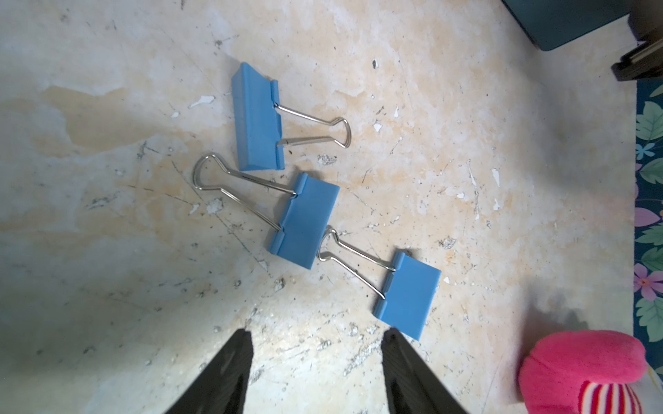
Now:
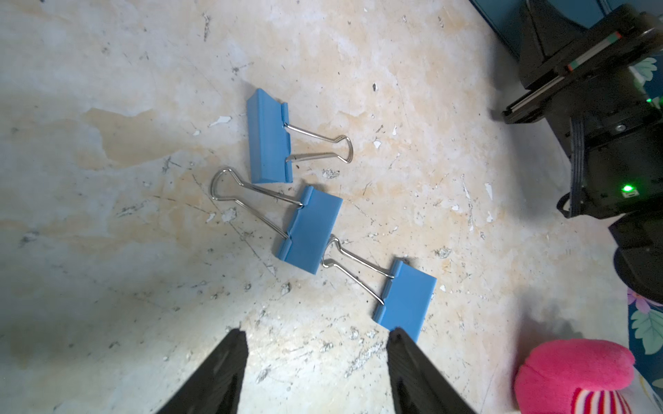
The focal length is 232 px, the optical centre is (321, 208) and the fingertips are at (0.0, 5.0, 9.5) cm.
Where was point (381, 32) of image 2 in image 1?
[381, 3]
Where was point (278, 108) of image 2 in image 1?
[268, 86]
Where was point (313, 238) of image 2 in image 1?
[308, 230]
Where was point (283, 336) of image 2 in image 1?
[277, 335]
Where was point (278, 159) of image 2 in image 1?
[268, 144]
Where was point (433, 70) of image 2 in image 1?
[438, 46]
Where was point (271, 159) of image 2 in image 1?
[260, 144]
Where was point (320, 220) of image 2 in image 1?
[315, 210]
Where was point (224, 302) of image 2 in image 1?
[211, 300]
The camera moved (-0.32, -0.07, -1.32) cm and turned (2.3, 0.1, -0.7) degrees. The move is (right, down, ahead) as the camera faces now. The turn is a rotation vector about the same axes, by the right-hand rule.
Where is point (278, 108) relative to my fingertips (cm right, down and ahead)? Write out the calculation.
Match in image 1: (268, 86)
Lens distortion: small
Without the rotation = (268, 86) rotated by (-2.3, -0.1, 0.7) degrees = (270, 97)
Disparity in y = 97 - 108 = -11 px
Pixels from centre = 97 - 208 = -111 px
Depth = (focal length * move down - pixels from centre * move ahead) / disparity = (232 * (-0.07) - (-111) * (-1.32)) / (-11) = (-16.24 - 146.52) / (-11) = -162.76 / (-11) = 14.8 cm
Right of the camera ≈ -2.7 cm
Down from the camera ≈ -6.0 cm
From the fingertips = (right, down, depth) - fingertips = (-2.7, -6.0, 14.8) - (0.0, 5.0, 9.5) = (-2.7, -11.0, 5.3) cm
Would the fingertips close on that exact spot? no
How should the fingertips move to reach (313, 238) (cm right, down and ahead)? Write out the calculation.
Match in image 1: (308, 230)
Lens distortion: small
Without the rotation = (308, 230) rotated by (-2.3, -0.1, 0.7) degrees = (307, 239)
Disparity in x = 307 - 313 = -6 px, too small to triangulate
Depth ≈ 15.2 cm
Right of the camera = (x - centre x) * depth / focal length = (313 - 321) * 15.2 / 232 = -0.5 cm
Down from the camera = (y - centre y) * depth / focal length = (238 - 208) * 15.2 / 232 = 2.0 cm
From the fingertips = (right, down, depth) - fingertips = (-0.5, 2.0, 15.2) - (0.0, 5.0, 9.5) = (-0.5, -3.0, 5.7) cm
Would the fingertips close on that exact spot? no
